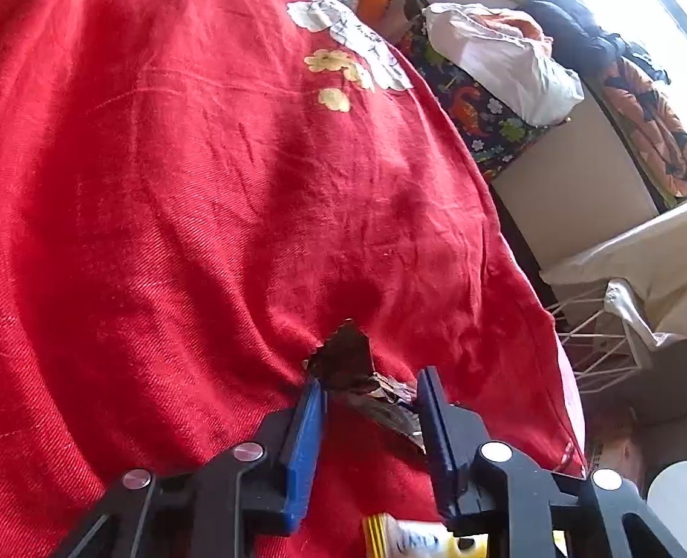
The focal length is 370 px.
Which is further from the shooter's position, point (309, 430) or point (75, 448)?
point (309, 430)

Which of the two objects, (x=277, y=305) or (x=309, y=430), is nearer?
(x=309, y=430)

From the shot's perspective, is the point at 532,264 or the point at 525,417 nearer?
the point at 525,417

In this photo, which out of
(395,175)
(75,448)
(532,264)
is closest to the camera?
(75,448)

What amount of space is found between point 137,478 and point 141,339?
34mm

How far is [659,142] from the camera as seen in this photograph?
870mm

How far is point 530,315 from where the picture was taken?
0.180 m

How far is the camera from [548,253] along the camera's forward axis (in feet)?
4.223

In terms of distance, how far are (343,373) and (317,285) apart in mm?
34

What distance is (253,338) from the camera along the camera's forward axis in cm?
10.7

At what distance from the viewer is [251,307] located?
114 mm

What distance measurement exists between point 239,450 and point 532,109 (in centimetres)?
101.1

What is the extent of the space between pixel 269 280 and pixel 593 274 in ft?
4.094

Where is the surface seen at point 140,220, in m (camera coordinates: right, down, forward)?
(-0.056, -0.016, 0.091)

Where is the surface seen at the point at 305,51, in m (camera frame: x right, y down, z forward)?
(-0.023, -0.130, 0.184)

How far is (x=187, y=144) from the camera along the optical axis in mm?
110

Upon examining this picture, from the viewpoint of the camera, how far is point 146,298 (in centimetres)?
8.6

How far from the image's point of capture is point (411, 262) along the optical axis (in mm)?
156

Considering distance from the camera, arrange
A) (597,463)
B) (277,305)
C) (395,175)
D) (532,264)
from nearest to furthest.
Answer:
(277,305) < (395,175) < (597,463) < (532,264)

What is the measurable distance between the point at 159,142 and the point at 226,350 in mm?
68

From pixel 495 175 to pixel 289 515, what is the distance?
46.73 inches

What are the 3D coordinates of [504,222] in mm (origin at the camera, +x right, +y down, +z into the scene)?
(626, -226, 1358)

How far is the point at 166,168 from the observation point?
0.102 meters
